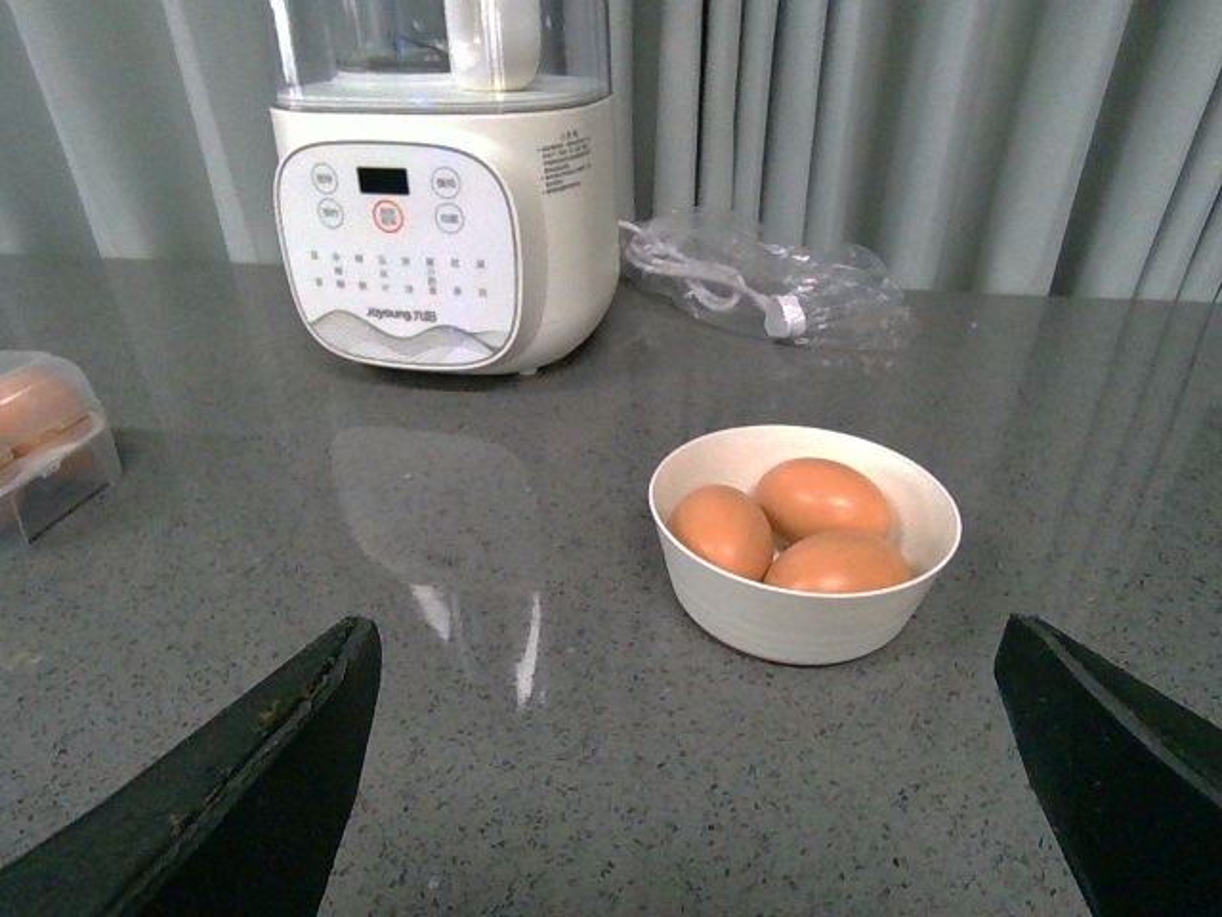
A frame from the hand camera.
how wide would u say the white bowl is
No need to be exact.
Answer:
Approx. 11 centimeters
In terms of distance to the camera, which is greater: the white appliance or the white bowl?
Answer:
The white appliance
